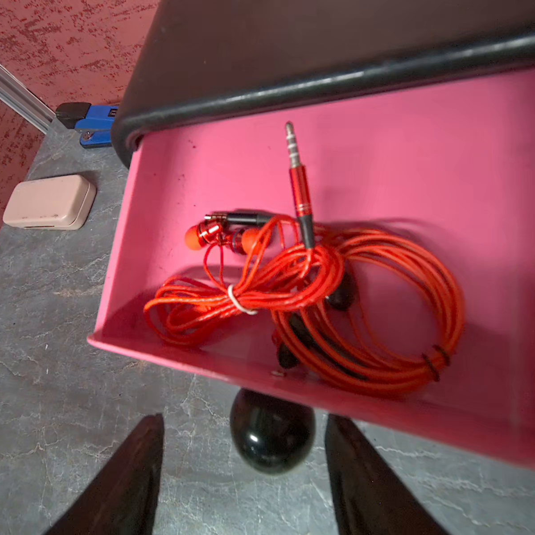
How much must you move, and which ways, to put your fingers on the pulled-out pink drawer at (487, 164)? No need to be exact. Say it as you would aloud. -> nine centimetres to the right, seven centimetres up, five centimetres forward
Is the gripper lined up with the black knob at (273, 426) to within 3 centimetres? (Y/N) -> Y
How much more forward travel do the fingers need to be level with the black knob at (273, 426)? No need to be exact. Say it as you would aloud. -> one centimetre
